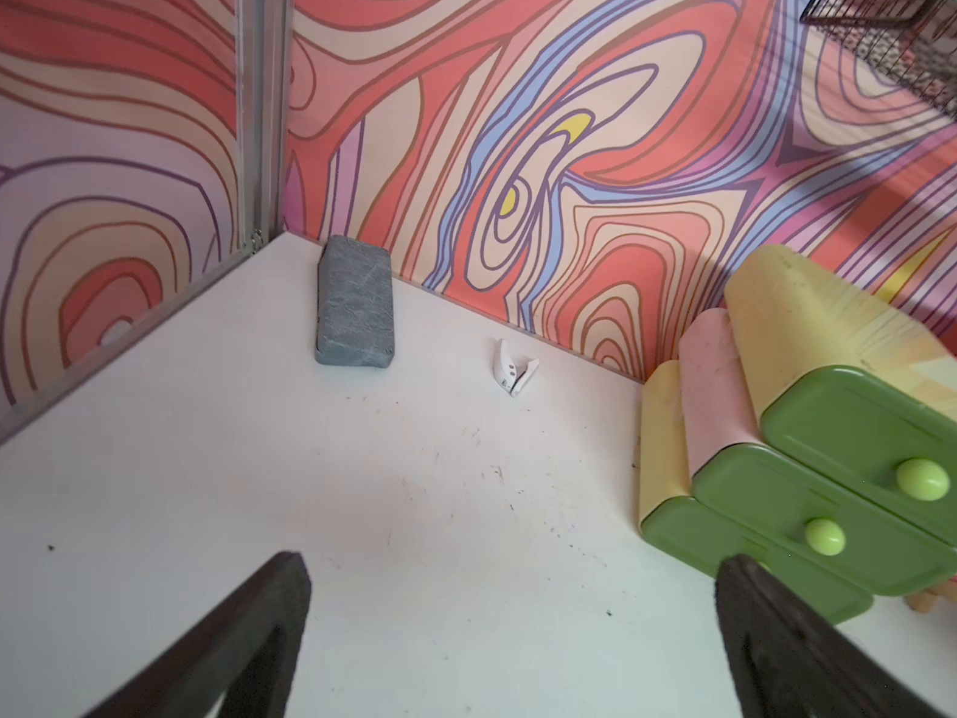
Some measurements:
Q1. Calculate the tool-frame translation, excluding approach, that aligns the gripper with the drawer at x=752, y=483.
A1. Right 174 mm; down 137 mm

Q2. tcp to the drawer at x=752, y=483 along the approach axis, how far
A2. Roughly 168 mm

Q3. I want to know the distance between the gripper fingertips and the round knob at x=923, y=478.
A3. Roughly 301 mm

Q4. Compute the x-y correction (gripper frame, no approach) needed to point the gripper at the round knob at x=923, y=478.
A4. Right 253 mm; down 98 mm

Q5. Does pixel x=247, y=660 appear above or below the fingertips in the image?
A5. Below

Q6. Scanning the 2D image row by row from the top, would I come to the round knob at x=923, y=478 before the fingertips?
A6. Yes

